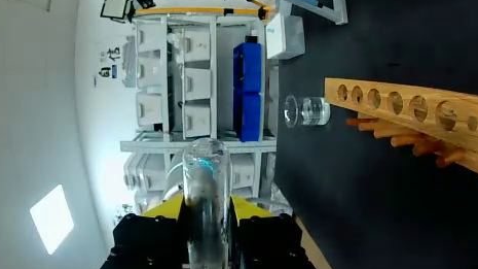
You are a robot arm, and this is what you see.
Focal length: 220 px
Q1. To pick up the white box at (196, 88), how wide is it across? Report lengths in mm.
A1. 227 millimetres.

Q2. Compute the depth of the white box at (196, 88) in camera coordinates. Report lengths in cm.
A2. 176 centimetres.

